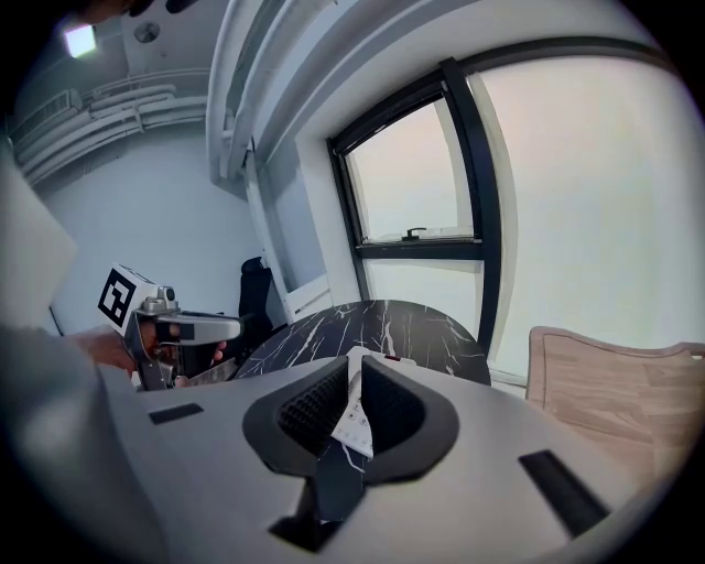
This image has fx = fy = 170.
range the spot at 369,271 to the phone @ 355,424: 112.3 cm.
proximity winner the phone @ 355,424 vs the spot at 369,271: The phone @ 355,424.
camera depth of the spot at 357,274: 131.4 cm.
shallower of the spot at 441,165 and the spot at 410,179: The spot at 441,165.
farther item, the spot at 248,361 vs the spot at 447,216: The spot at 447,216.
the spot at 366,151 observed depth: 94.3 cm.
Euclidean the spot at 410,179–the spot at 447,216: 29.8 cm.
